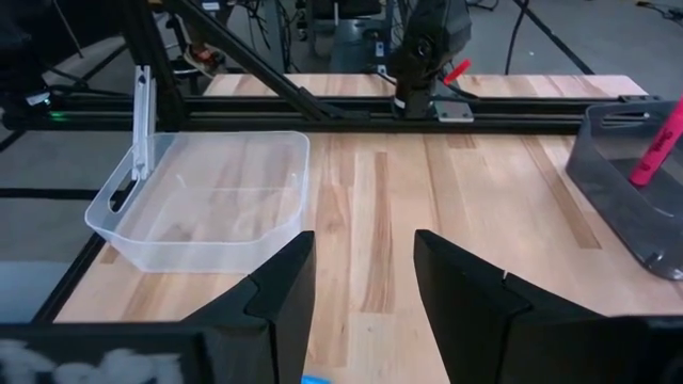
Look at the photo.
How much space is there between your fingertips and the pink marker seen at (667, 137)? 448 millimetres
